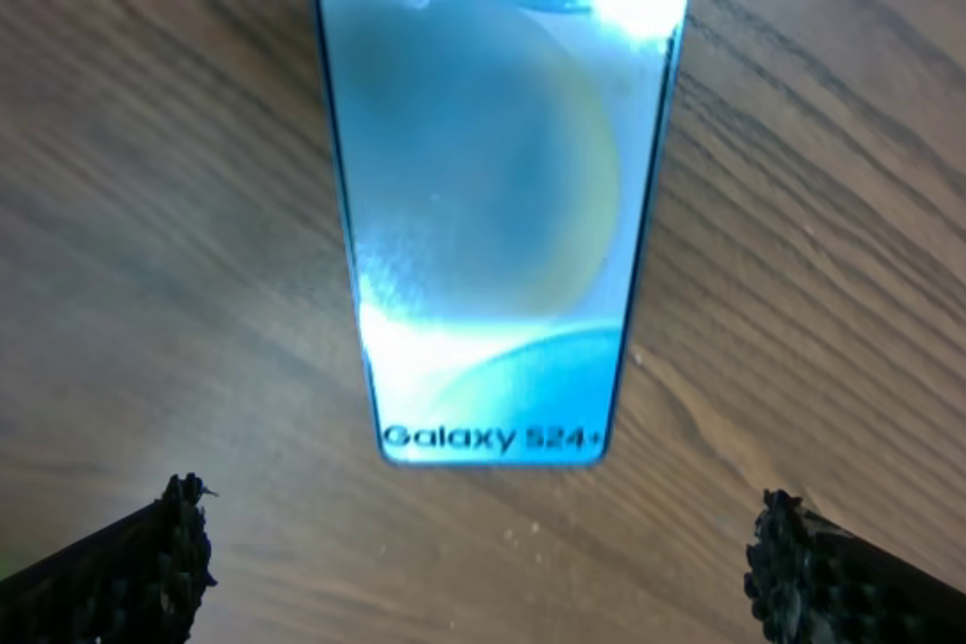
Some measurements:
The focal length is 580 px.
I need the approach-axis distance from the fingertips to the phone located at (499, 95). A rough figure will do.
7 cm
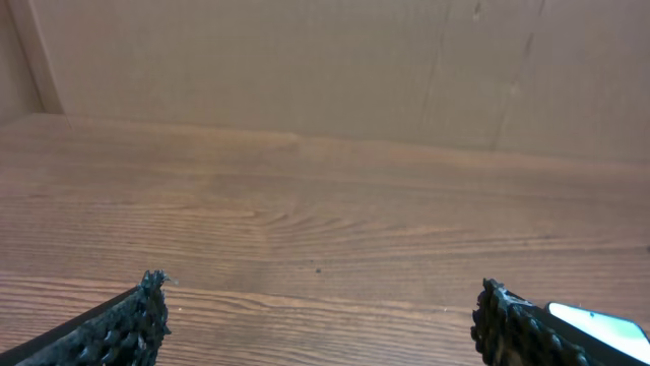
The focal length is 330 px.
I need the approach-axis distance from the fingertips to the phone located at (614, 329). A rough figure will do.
13 cm
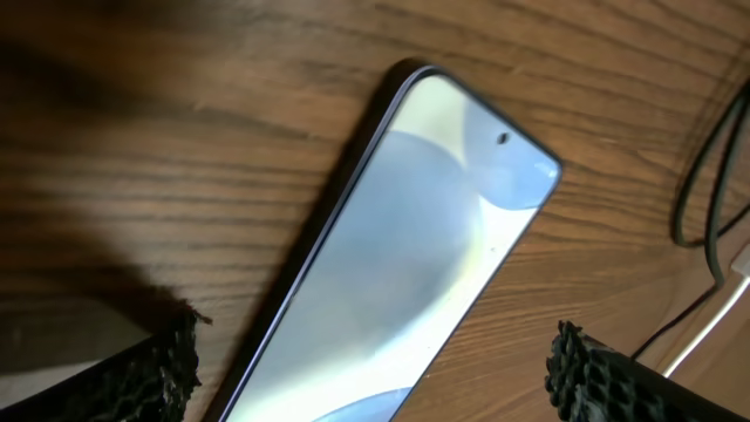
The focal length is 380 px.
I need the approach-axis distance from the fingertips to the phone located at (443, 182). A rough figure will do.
3 cm
